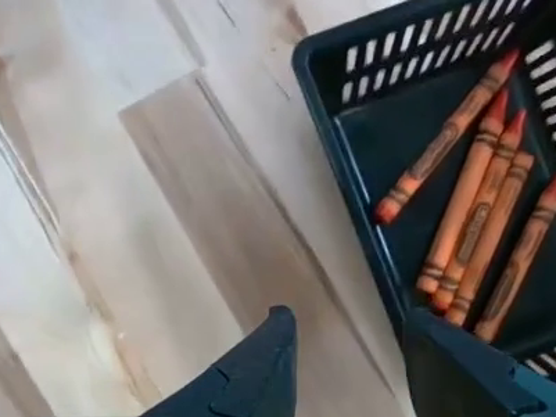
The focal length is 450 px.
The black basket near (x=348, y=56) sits 4 in from the gripper's fingertips.
